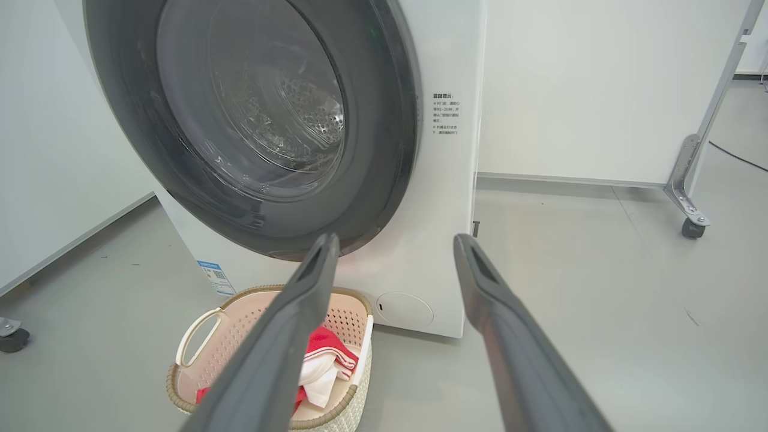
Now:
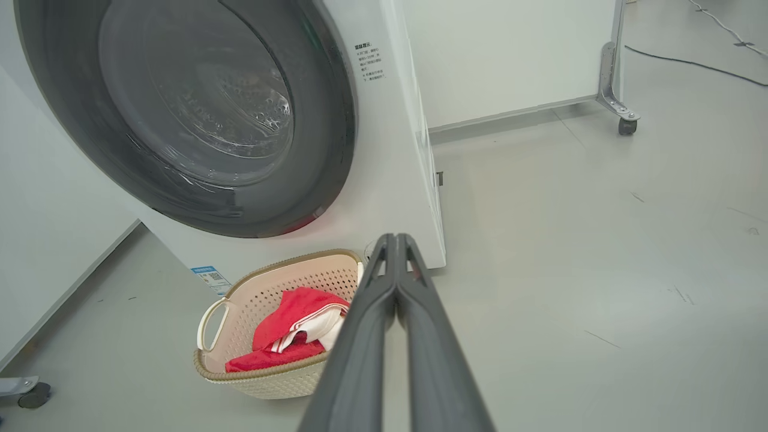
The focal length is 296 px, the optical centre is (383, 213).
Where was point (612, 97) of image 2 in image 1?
[682, 192]
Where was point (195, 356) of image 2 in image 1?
[170, 371]
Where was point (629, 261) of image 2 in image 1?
[670, 395]
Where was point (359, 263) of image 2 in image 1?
[369, 314]
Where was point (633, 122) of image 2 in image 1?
[701, 227]
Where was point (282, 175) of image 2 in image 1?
[315, 203]
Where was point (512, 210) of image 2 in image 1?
[547, 291]
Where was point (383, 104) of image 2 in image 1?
[447, 161]
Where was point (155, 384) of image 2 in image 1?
[127, 370]
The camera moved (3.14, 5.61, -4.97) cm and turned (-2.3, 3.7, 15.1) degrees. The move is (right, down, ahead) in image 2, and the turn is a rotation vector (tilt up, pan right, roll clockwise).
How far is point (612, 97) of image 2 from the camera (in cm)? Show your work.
In image 1: (682, 192)
Lens distortion: too large to triangulate
Depth by eye: about 87.7 cm
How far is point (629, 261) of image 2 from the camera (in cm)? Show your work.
In image 1: (670, 395)
Lens distortion: too large to triangulate
Depth by eye: about 52.1 cm
